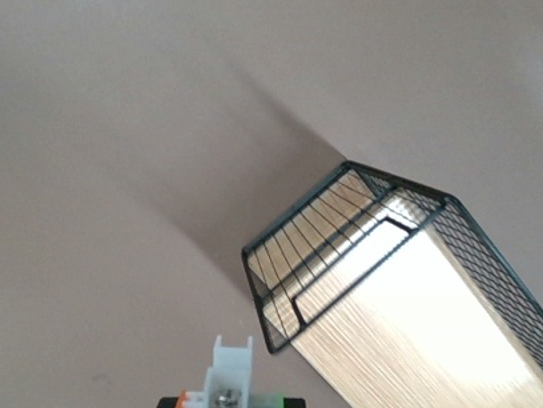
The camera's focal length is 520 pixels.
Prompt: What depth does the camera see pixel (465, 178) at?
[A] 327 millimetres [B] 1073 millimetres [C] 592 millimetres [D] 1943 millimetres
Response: C

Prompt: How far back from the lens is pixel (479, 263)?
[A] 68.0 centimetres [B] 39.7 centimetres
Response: B

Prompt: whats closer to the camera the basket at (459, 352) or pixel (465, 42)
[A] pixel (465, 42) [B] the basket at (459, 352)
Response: B

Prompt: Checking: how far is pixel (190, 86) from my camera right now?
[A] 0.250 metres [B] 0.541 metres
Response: B

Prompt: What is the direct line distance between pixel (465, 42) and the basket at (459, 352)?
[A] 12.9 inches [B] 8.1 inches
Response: A

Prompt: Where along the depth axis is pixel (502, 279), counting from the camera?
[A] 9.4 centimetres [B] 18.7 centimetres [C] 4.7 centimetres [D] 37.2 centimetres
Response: D

